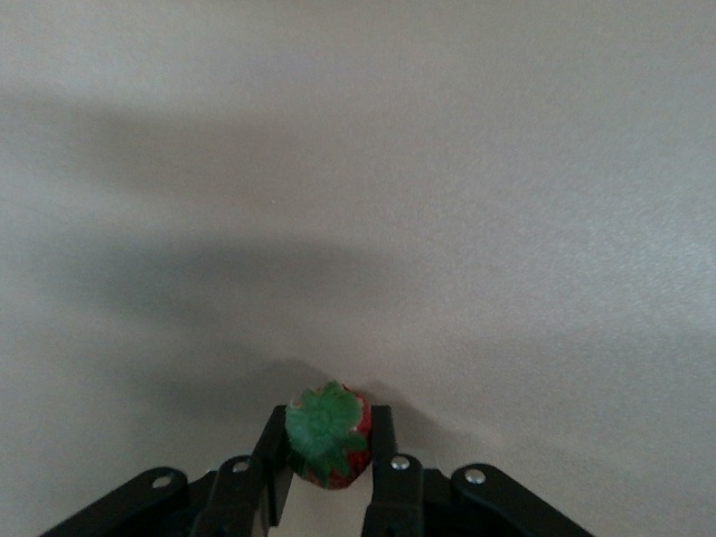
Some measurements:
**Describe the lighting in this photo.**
Dim, with soft shadows

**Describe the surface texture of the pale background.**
Smooth with a fine grain

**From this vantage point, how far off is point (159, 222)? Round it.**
18 cm

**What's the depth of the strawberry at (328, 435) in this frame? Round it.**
13 cm

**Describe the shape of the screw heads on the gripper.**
Round

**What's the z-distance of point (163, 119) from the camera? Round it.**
18 cm

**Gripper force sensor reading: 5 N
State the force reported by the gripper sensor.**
The gripper force sensor reads 5 N.

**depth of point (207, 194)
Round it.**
18 cm

